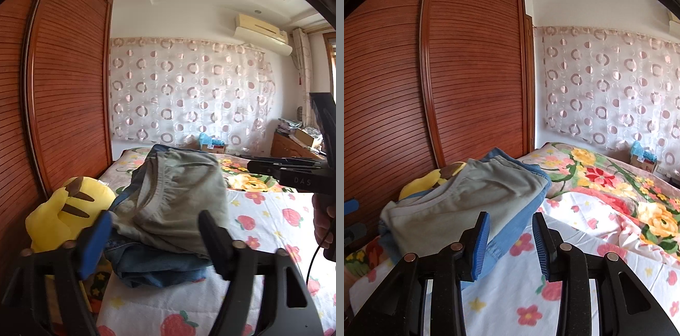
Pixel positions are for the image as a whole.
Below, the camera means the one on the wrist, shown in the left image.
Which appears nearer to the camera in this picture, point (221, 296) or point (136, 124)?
point (221, 296)

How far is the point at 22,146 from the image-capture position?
0.39m

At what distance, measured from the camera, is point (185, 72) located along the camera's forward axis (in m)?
1.59

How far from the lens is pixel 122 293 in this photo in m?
0.16

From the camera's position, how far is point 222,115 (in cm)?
178.6

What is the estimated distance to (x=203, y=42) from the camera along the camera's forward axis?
1425mm

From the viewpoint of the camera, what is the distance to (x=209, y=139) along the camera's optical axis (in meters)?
1.77

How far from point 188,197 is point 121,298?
0.17 metres

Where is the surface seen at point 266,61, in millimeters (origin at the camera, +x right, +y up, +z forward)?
(1305, 1372, 1421)

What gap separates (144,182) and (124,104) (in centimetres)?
179.4

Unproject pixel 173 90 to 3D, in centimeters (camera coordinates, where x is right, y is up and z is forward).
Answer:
(8.0, 88.1, 169.8)

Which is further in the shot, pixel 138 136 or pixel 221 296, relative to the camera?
pixel 138 136

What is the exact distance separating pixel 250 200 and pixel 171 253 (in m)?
0.30

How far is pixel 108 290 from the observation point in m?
0.16

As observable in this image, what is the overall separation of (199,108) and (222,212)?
1.77m

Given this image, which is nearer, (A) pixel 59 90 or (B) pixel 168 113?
(A) pixel 59 90

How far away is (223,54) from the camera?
4.802ft
